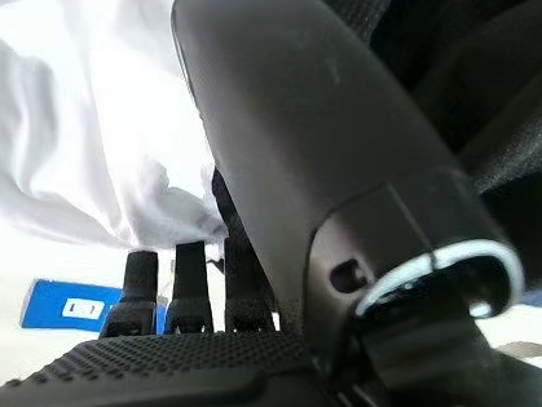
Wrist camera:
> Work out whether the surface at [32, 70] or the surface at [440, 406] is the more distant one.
surface at [32, 70]
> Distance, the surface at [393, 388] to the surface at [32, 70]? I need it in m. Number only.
0.117
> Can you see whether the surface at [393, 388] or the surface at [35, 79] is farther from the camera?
surface at [35, 79]
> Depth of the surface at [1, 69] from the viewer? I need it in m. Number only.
0.103
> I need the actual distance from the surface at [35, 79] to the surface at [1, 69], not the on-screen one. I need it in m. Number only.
0.009
